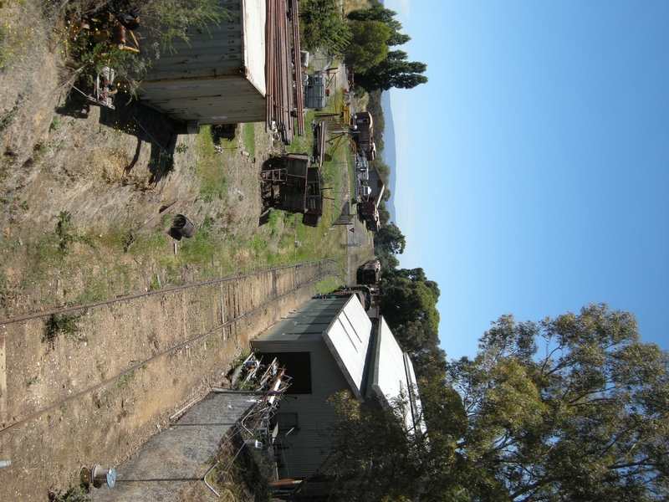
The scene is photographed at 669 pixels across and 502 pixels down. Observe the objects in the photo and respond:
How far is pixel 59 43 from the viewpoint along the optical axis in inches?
315

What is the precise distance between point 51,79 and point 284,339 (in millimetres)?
12846

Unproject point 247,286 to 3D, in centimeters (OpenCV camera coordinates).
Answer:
(-353, 145, 1939)

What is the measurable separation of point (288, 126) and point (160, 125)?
3.99 metres

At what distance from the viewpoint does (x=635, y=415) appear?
14.3 m

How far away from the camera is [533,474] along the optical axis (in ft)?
44.3

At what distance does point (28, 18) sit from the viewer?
24.1 feet

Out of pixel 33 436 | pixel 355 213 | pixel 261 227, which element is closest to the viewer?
pixel 33 436

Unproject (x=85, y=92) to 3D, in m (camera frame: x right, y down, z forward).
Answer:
(-4.63, -2.95, 8.85)

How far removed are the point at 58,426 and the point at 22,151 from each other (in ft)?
16.8

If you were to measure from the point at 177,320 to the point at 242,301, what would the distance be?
5.10 metres

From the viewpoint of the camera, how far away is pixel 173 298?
13500 millimetres

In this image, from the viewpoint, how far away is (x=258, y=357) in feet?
61.9

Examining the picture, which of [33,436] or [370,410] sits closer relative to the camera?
[33,436]

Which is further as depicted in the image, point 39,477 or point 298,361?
point 298,361

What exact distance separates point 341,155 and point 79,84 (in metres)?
29.0

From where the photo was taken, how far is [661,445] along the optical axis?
1352 centimetres

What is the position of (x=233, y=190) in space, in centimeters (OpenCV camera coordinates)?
(-368, -221, 1738)

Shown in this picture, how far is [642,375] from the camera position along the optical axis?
50.5 feet

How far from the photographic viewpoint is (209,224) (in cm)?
1602

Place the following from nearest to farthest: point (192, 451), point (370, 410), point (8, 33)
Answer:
point (8, 33)
point (192, 451)
point (370, 410)

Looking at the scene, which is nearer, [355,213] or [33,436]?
[33,436]

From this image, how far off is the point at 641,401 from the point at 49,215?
17.1 metres
